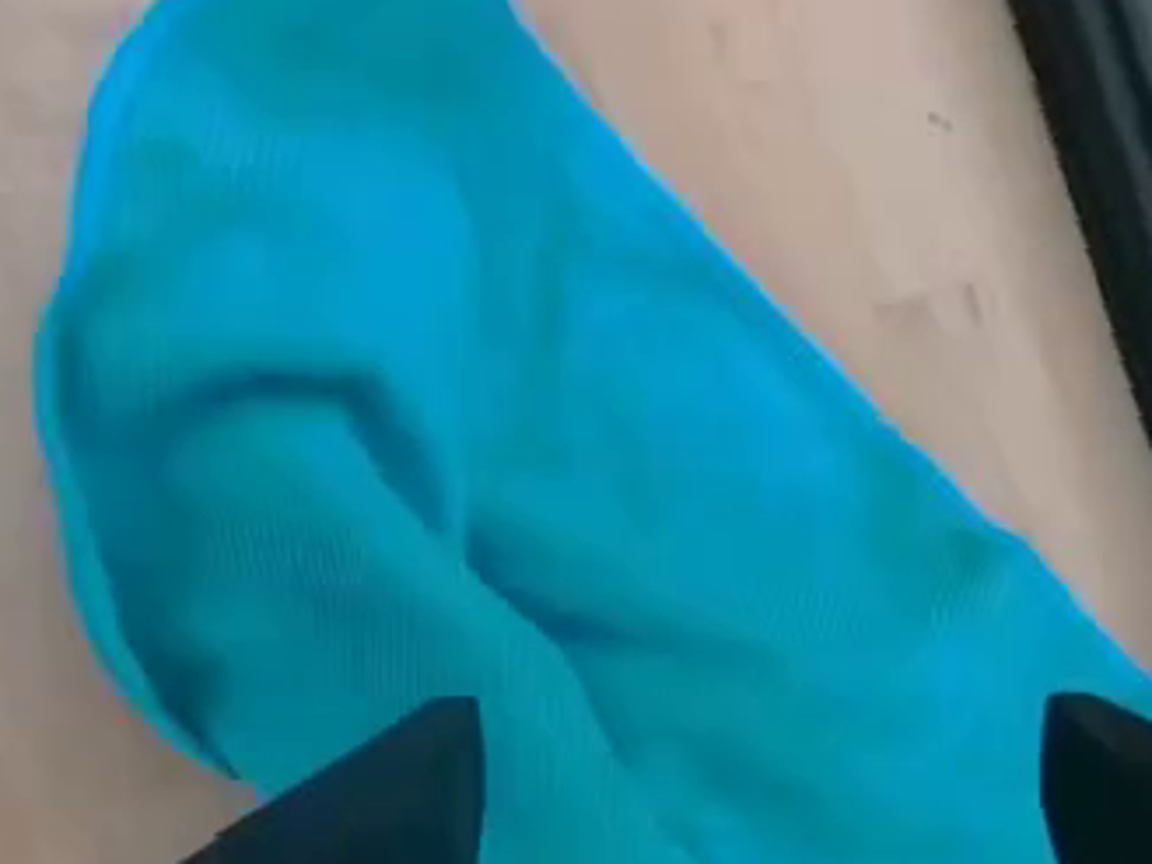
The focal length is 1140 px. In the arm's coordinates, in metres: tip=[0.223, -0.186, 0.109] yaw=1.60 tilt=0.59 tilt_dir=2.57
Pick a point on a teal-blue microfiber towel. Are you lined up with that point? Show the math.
Teal-blue microfiber towel: at (730, 575)
Spot straight below the gripper: (564, 719)
Gap right in the image ≈ 0.045 m
Gap up in the image ≈ 0.027 m
Image right, in the arm's axes = (cos(yaw), sin(yaw)) = (cos(1.60), sin(1.60)) = (-0.029, 1.000)
Image up, in the arm's axes = (-sin(yaw), cos(yaw)) = (-1.000, -0.029)
Move = gap right * image right + gap up * image up = 0.045 * (-0.029, 1.000) + 0.027 * (-1.000, -0.029) = (-0.028, 0.044) m
New position = tip + move = (0.223, -0.186) + (-0.028, 0.044) = (0.195, -0.142) m
Distance to move = sqrt((-0.028)^2 + 0.044^2) = 0.052 m
Lined up (within 0.02 m)? 0.052 >= 0.02, so no
